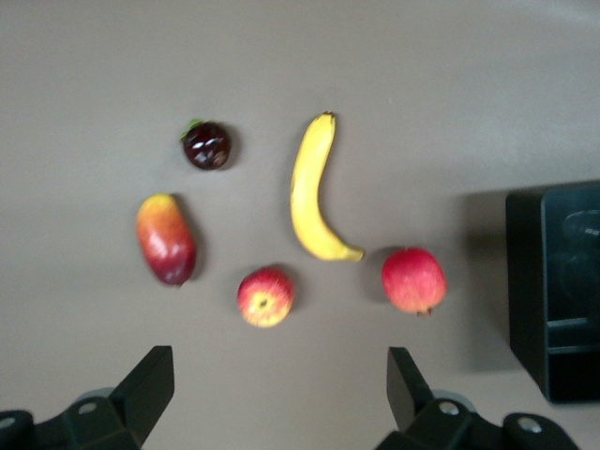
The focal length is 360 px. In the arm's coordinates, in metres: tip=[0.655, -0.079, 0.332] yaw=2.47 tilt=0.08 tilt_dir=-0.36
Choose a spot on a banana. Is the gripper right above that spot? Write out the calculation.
Banana: at (320, 241)
Spot straight below the gripper: (312, 250)
Gap right in the picture ≈ 0.009 m
Gap up in the picture ≈ 0.012 m
Picture right, in the arm's axes = (cos(yaw), sin(yaw)) = (cos(2.47), sin(2.47)) = (-0.783, 0.622)
Picture up, in the arm's axes = (-sin(yaw), cos(yaw)) = (-0.622, -0.783)
Move = gap right × picture right + gap up × picture up = 0.009 × (-0.783, 0.622) + 0.012 × (-0.622, -0.783) = (-0.015, -0.004) m
New position = tip + move = (0.655, -0.079) + (-0.015, -0.004) = (0.640, -0.083) m
Length of the move = √((-0.015)² + (-0.004)²) = 0.016 m
Lined up (within 0.02 m)? 0.016 < 0.02, so yes
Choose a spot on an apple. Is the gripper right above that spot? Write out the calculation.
Apple: at (265, 292)
Spot straight below the gripper: (312, 250)
Gap right in the picture ≈ -0.057 m
Gap up in the picture ≈ -0.047 m
Picture right, in the arm's axes = (cos(yaw), sin(yaw)) = (cos(2.47), sin(2.47)) = (-0.783, 0.622)
Picture up, in the arm's axes = (-sin(yaw), cos(yaw)) = (-0.622, -0.783)
Move = gap right × picture right + gap up × picture up = -0.057 × (-0.783, 0.622) + (-0.047) × (-0.622, -0.783) = (0.074, 0.001) m
New position = tip + move = (0.655, -0.079) + (0.074, 0.001) = (0.729, -0.078) m
Length of the move = √(0.074² + 0.001²) = 0.074 m
Lined up (within 0.02 m)? 0.074 ≥ 0.02, so no
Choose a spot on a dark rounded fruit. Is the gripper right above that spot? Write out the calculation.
Dark rounded fruit: at (207, 141)
Spot straight below the gripper: (312, 250)
Gap right in the picture ≈ -0.122 m
Gap up in the picture ≈ 0.138 m
Picture right, in the arm's axes = (cos(yaw), sin(yaw)) = (cos(2.47), sin(2.47)) = (-0.783, 0.622)
Picture up, in the arm's axes = (-sin(yaw), cos(yaw)) = (-0.622, -0.783)
Move = gap right × picture right + gap up × picture up = -0.122 × (-0.783, 0.622) + 0.138 × (-0.622, -0.783) = (0.010, -0.184) m
New position = tip + move = (0.655, -0.079) + (0.010, -0.184) = (0.665, -0.263) m
Length of the move = √(0.010² + (-0.184)²) = 0.184 m
Lined up (within 0.02 m)? 0.184 ≥ 0.02, so no
